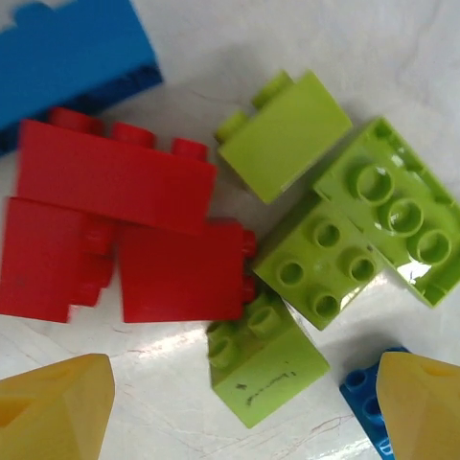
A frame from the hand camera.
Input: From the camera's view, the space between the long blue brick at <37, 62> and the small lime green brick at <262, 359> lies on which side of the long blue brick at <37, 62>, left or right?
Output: Right
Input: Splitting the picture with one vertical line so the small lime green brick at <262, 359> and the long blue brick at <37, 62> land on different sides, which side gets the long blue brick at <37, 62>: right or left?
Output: Left
